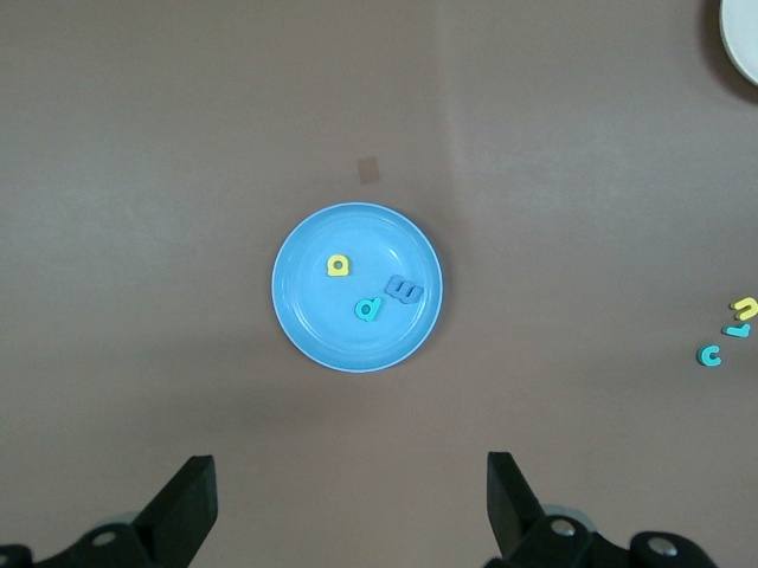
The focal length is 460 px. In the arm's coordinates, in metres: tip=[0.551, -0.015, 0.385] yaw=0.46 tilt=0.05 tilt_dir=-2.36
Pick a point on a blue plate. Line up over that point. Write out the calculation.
Blue plate: pixel (357, 324)
Spot straight below the gripper: (389, 307)
Offset right in the picture ≈ -0.039 m
Offset up in the picture ≈ -0.021 m
Picture right, in the arm's axes = (cos(yaw), sin(yaw)) = (cos(0.46), sin(0.46)) = (0.896, 0.444)
Picture up, in the arm's axes = (-sin(yaw), cos(yaw)) = (-0.444, 0.896)
Move = offset right · picture right + offset up · picture up = -0.039 · (0.896, 0.444) + (-0.021) · (-0.444, 0.896) = (-0.026, -0.036) m
Goal = tip + move = (0.551, -0.015) + (-0.026, -0.036) = (0.525, -0.051) m
Length of the move = √((-0.026)² + (-0.036)²) = 0.044 m
Already lined up (within 0.02 m)? 0.044 ≥ 0.02, so no
